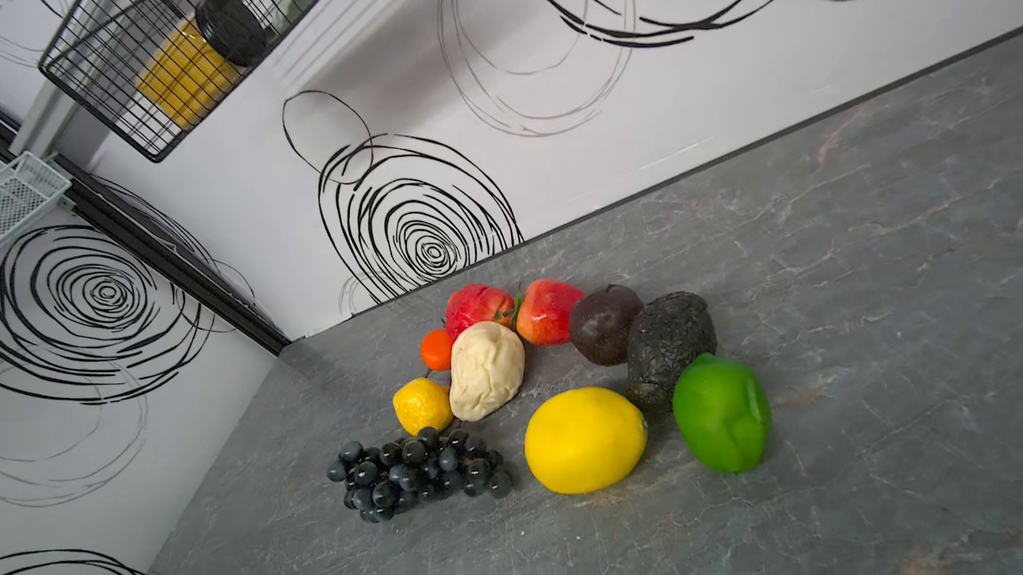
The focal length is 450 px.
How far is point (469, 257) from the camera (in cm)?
67.5
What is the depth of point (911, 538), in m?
0.212
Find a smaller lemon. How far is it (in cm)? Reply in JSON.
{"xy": [423, 409], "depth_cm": 42.1}
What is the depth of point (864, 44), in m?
0.400
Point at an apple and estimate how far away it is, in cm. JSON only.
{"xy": [548, 302], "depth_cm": 40.4}
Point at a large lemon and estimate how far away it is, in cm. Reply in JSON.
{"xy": [584, 439], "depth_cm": 28.1}
